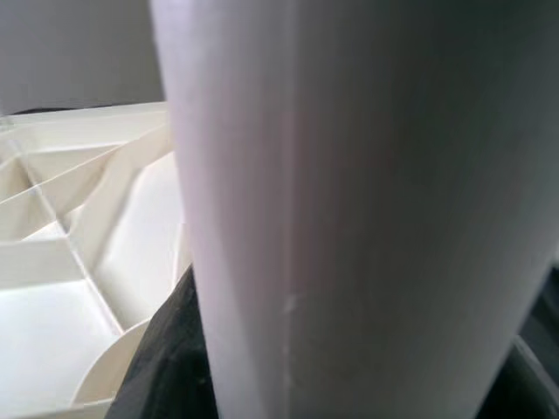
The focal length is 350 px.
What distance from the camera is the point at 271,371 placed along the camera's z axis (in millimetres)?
62

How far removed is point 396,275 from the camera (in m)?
0.052

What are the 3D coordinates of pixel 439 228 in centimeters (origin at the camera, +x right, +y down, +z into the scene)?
(2.2, 0.3, 4.9)

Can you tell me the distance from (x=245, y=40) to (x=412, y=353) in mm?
55

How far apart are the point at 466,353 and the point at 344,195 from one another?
0.123 feet

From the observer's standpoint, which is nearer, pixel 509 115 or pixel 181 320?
pixel 509 115

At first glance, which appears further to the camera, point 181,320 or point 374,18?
point 181,320

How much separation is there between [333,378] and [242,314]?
0.019 meters

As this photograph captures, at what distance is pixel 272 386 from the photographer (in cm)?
6.3

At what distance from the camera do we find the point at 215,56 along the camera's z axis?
5.0 cm

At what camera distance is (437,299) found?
0.054m

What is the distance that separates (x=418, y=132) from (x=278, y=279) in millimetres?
30

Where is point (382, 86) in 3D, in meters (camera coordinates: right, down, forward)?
(0.013, -0.014, 0.043)

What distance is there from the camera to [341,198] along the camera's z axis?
1.92 inches

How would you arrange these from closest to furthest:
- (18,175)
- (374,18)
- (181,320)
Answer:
(374,18) < (181,320) < (18,175)

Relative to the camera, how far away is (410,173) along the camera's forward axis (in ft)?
0.152

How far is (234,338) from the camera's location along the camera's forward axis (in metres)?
0.064

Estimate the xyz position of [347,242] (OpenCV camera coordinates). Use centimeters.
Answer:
(1.0, 0.5, 5.1)

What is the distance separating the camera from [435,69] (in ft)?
0.139

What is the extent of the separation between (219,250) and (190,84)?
2.8cm

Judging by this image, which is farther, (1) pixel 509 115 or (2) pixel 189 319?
(2) pixel 189 319

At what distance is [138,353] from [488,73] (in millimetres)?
69

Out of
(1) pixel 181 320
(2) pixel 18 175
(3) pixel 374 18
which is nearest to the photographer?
(3) pixel 374 18
